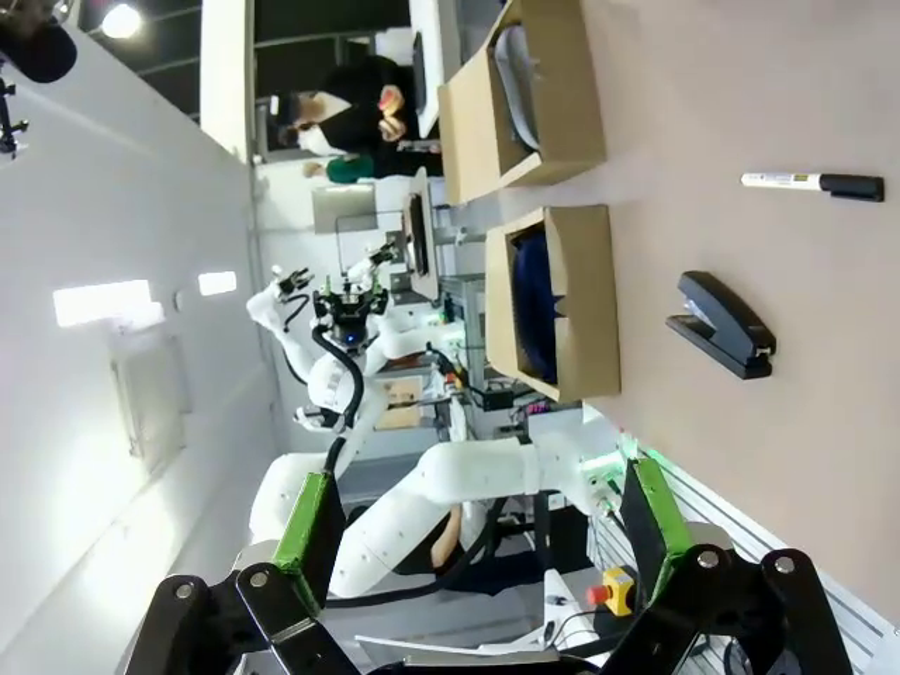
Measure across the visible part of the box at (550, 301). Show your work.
True size ≈ 24.1 cm
Endpoints: (547, 209), (554, 398)
Size in the image = √((554 - 547)² + (398 - 209)²) = 189 px
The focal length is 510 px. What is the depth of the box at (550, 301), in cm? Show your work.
Depth = focal length · true size / size in the image = 510 · 24.1 / 189 = 65.0 cm
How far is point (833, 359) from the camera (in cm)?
28.5
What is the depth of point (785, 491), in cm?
34.1
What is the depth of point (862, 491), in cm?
25.8
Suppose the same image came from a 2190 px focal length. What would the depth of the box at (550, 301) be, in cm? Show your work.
Depth = focal length · true size / size in the image = 2190 · 24.1 / 189 = 279.3 cm
